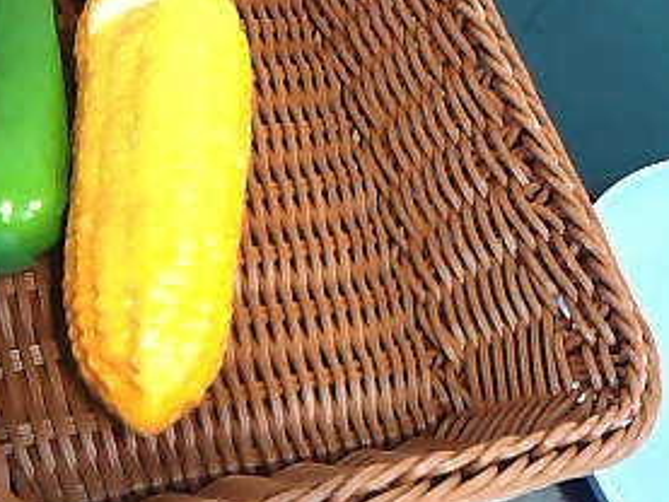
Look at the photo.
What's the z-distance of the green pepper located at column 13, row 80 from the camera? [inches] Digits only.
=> 12.1
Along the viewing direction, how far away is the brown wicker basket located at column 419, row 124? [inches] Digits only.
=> 14.3
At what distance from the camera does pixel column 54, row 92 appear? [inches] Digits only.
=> 12.2
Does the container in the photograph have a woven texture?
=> Yes, the container has a woven texture.
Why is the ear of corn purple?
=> The corn is yellow, not purple.
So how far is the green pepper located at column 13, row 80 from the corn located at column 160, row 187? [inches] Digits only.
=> 2.1
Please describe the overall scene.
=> A brown wicker basket fills most of the view, holding a yellow ear of corn and a shiny green item that is partly cut off at the left edge. Beyond the basket on the right, there is a dark teal surface and part of a pale, rounded, light blue-green object.
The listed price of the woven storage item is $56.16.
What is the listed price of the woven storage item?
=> $56.16
